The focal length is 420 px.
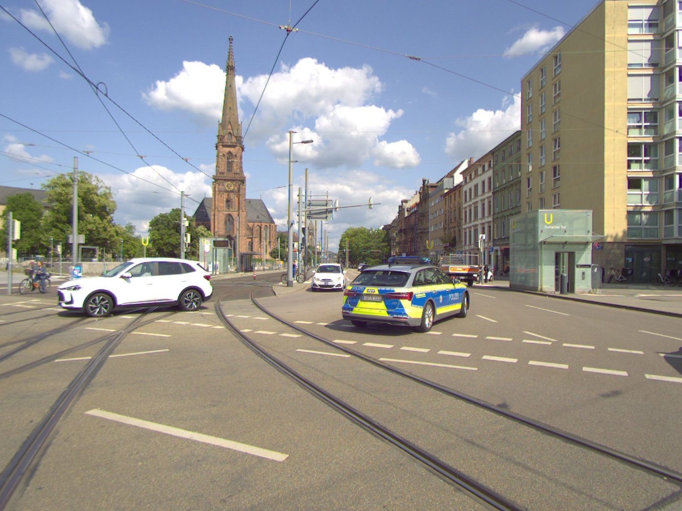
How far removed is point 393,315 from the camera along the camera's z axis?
335 inches

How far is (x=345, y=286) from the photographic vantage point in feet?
29.6

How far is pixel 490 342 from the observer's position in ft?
25.8

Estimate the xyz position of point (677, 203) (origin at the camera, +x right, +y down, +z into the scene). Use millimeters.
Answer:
(26408, -3967, 34784)

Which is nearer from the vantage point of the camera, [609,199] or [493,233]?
[609,199]

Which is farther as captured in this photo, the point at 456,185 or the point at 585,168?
the point at 456,185

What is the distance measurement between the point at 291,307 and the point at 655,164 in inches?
1443

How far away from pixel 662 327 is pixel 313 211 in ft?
82.2

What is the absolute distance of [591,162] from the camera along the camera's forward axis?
1463 inches

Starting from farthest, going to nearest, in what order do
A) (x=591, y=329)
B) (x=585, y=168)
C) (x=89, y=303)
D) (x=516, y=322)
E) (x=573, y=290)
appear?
(x=585, y=168) → (x=573, y=290) → (x=89, y=303) → (x=516, y=322) → (x=591, y=329)

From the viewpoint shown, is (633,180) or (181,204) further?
(633,180)

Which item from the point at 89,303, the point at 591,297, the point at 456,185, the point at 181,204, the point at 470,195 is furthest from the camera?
the point at 456,185

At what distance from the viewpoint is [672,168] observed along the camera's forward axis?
3489 cm

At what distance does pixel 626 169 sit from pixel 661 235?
5812mm

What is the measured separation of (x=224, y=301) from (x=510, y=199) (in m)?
46.9

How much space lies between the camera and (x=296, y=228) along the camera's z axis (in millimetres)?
32120

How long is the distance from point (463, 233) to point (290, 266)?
48588mm

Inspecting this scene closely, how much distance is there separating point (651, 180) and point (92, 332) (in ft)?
138

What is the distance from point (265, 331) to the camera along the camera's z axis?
895cm

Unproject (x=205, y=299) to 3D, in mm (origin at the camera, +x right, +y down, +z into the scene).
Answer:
(-4408, 1383, 13382)

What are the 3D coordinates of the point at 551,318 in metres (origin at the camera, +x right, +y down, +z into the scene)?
(5.35, 1.56, 11.04)

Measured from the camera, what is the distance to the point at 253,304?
47.8 ft

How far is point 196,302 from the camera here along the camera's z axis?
1321cm
